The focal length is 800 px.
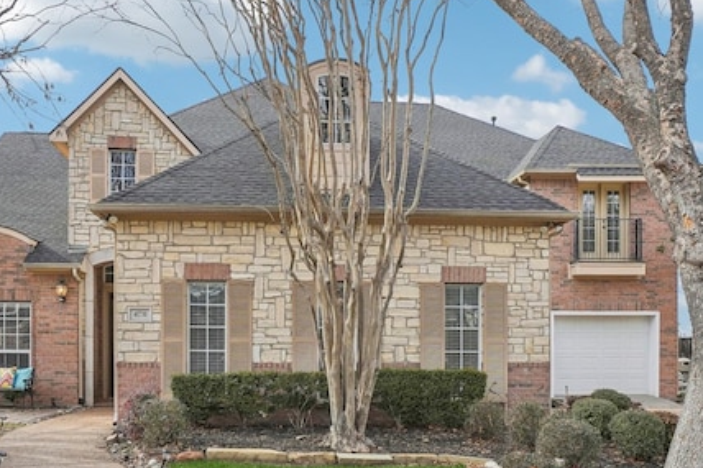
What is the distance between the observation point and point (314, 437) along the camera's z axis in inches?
386

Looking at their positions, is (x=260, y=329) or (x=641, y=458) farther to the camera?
(x=260, y=329)

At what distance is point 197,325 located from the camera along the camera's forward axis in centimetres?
1180

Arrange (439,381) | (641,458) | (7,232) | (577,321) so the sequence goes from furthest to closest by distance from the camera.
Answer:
(577,321) → (7,232) → (439,381) → (641,458)

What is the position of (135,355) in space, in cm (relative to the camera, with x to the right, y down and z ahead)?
(-317, 178, 1167)

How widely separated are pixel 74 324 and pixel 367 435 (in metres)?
6.90

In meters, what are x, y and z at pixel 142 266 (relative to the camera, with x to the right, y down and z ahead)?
(-3.08, 0.48, 11.67)

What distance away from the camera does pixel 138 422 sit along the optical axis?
949 centimetres

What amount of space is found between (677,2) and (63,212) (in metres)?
13.0

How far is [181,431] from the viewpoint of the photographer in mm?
8981

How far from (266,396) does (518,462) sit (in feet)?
14.8

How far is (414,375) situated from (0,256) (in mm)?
8215

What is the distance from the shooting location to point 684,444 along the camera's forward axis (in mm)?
5796

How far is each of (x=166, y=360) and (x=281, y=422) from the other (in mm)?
1995

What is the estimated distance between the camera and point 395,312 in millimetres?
12042

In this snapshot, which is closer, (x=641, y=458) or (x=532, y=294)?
(x=641, y=458)

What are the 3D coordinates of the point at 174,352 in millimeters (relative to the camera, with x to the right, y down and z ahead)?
(-2578, 1725, 11628)

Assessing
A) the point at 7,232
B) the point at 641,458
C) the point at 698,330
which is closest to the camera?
the point at 698,330

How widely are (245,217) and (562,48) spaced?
6.24 m

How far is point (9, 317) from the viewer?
14.5 m

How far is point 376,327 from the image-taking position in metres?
9.28

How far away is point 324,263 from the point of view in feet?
30.0

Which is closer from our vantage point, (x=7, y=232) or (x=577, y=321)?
(x=7, y=232)
